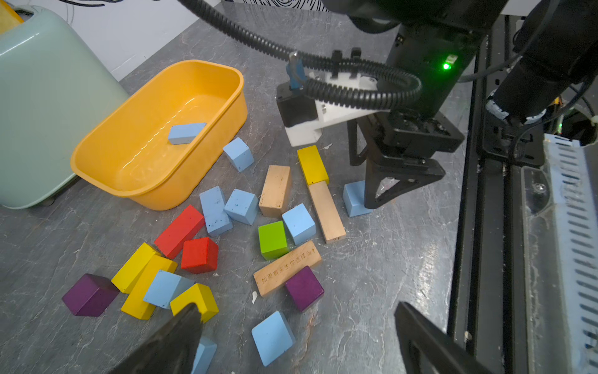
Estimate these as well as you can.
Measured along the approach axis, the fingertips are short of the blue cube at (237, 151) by 23.0 cm.
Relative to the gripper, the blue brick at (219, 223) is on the left.
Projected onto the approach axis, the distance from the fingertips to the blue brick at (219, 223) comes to 15.5 cm.
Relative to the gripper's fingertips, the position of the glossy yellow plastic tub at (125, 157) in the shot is higher.
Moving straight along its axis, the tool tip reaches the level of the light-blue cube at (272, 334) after 5.1 cm.
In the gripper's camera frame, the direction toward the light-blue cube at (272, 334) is down.
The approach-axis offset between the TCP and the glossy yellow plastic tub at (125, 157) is 25.9 cm.
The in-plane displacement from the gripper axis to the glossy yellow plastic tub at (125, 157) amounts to 27.7 cm left and 2.3 cm down.
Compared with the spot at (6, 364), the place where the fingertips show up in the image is higher.
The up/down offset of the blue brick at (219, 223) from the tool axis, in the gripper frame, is 6.9 cm down.
